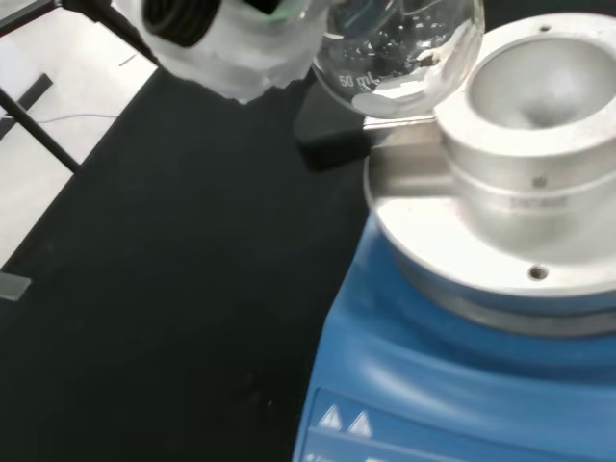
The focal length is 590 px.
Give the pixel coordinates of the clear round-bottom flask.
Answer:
[399, 53]

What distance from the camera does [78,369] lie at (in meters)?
0.359

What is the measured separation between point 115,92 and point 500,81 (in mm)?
2242

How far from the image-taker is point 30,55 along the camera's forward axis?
2695 millimetres

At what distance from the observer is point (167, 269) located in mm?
388

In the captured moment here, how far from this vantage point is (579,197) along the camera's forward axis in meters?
0.200

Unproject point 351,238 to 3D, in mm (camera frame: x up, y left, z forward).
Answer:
(-4, -25, 353)

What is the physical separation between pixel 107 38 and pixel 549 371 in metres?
2.704

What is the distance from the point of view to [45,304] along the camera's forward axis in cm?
40.7

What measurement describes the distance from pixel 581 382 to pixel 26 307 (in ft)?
1.174

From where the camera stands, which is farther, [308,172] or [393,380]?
[308,172]

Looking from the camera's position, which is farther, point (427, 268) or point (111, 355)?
point (111, 355)

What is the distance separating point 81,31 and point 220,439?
9.163 ft

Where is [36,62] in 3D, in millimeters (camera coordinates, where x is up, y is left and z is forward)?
(756, 1220, 2639)

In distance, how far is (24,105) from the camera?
2378 millimetres

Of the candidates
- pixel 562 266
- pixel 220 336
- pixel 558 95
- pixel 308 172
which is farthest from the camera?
pixel 308 172

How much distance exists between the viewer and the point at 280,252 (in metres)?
0.364

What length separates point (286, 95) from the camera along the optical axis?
0.469 meters
